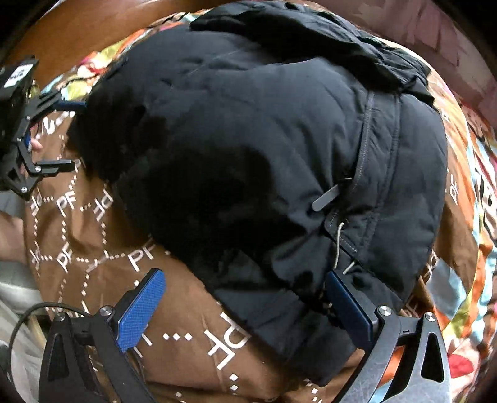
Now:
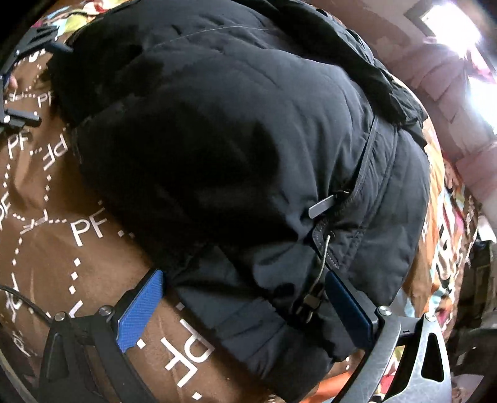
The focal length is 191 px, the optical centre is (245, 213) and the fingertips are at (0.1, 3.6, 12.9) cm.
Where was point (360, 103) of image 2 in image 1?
[347, 86]
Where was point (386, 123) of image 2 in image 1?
[384, 94]
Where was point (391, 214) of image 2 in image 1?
[406, 186]
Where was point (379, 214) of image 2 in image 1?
[392, 189]
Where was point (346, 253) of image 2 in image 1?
[363, 235]
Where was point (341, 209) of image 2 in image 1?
[348, 195]
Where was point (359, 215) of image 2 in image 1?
[370, 196]
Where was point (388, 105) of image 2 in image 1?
[378, 75]
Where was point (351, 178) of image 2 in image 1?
[353, 163]
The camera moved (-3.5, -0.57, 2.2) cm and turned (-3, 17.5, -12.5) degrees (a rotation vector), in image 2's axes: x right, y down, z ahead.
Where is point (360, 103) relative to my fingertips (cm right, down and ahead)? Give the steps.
In image 1: (347, 86)
Lens distortion: large, but it has little effect on this depth
Without the rotation = (347, 86) rotated by (3, -17.5, 12.5) degrees = (306, 105)
Shift in x = 306 − 360 = -54 px
Pixels from centre = 306 − 245 = 61 px
Depth = (focal length × move right − pixels from centre × move ahead) ÷ shift = (191 × (-3.5) − 61 × 2.2) ÷ (-54) = (-668.5 − 134.2) ÷ (-54) = -802.7 ÷ (-54) = 14.9 cm
Right of the camera ≈ 12.1 cm
Down from the camera ≈ -11.7 cm
Offset = (right, down, depth) − fingertips = (12.1, -11.7, 14.9) − (0.1, 3.6, 12.9) = (12.0, -15.3, 2.0) cm
Would the fingertips close on that exact spot? no
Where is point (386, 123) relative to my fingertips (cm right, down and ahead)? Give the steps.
In image 1: (384, 94)
Lens distortion: too large to triangulate
Depth ≈ 17.5 cm
Right of the camera ≈ 18.2 cm
Down from the camera ≈ -11.7 cm
Offset = (right, down, depth) − fingertips = (18.2, -11.7, 17.5) − (0.1, 3.6, 12.9) = (18.1, -15.3, 4.6) cm
Would the fingertips close on that exact spot? no
